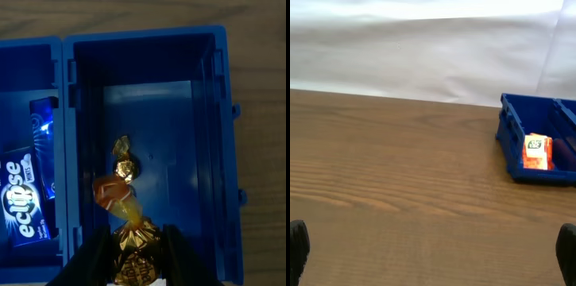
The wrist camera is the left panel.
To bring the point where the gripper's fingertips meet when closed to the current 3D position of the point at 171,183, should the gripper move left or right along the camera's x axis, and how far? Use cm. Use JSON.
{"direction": "right", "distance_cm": 2.5}

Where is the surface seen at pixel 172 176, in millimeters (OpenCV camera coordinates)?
(25, 30, 229)

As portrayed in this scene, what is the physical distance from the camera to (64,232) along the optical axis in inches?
5.90

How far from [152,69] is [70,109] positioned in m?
0.08

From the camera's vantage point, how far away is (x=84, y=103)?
0.580ft

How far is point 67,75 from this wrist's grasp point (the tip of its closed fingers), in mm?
105

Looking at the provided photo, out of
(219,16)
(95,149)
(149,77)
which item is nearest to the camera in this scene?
(95,149)

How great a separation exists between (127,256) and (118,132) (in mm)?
159

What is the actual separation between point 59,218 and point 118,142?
9.5 cm

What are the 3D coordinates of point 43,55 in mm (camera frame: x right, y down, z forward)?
(-67, -59, 174)

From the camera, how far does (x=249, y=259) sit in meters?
0.22

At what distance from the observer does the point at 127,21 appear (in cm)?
24.8

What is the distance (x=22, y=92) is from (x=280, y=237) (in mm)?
265

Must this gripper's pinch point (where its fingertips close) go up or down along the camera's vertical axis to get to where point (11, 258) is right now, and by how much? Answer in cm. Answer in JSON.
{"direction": "down", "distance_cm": 6.5}

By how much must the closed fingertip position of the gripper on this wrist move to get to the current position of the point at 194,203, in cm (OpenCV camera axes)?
(4.5, 2.1, 12.7)

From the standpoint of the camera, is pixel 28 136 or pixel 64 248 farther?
pixel 28 136

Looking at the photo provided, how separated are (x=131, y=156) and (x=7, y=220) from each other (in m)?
0.11

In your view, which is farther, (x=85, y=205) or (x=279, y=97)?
(x=279, y=97)

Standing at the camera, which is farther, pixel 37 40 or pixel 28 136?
pixel 28 136

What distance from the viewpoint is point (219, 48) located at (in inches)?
6.18

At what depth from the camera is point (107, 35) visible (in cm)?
16.2

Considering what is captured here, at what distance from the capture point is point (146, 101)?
23.5 centimetres

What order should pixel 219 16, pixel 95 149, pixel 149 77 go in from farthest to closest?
pixel 219 16 > pixel 149 77 > pixel 95 149

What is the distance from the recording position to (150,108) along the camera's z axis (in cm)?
23.5

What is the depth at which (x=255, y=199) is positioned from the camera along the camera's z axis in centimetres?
23.0

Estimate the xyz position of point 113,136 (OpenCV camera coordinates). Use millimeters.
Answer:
(-27, -6, 232)

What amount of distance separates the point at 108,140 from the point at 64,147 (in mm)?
78
